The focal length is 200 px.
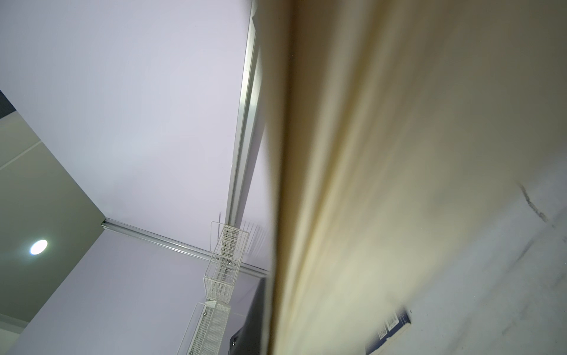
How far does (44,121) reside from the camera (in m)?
0.49

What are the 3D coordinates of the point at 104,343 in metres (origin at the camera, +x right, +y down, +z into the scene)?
(-0.596, 0.542, 0.677)

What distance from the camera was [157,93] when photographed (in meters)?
0.36

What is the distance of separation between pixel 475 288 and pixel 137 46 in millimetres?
597

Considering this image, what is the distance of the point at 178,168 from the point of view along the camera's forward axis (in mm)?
510

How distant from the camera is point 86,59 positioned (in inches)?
13.61

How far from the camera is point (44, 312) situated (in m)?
0.69

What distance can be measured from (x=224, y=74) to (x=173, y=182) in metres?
0.37

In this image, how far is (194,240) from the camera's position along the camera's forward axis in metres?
0.84

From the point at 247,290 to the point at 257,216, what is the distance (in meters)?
0.47

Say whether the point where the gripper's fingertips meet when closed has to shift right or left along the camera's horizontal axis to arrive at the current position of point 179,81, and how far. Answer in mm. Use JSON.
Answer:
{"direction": "left", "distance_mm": 170}

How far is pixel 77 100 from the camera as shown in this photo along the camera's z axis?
0.42 metres

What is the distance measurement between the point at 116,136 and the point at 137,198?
0.907 ft

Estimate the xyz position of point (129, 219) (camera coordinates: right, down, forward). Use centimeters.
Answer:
(-62.7, 18.2, 82.7)

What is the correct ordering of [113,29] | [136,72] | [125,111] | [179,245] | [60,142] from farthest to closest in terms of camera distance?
1. [179,245]
2. [60,142]
3. [125,111]
4. [136,72]
5. [113,29]

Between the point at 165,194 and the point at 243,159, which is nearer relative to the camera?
the point at 243,159

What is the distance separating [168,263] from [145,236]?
0.505 ft

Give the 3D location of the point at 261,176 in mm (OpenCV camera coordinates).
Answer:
(-44, 8, 476)

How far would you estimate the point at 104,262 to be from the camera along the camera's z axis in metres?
0.81

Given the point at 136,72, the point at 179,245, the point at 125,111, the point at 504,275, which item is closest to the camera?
the point at 504,275

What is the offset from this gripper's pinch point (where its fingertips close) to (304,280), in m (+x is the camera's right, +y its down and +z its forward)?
(0.023, 0.040, 0.085)

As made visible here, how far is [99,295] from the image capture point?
74.4 cm

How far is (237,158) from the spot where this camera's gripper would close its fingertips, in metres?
0.33

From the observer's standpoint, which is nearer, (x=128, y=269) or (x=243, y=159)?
(x=243, y=159)

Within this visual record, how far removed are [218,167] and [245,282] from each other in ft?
2.11

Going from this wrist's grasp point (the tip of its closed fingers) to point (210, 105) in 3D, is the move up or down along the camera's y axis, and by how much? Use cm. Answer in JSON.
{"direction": "up", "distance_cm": 16.3}
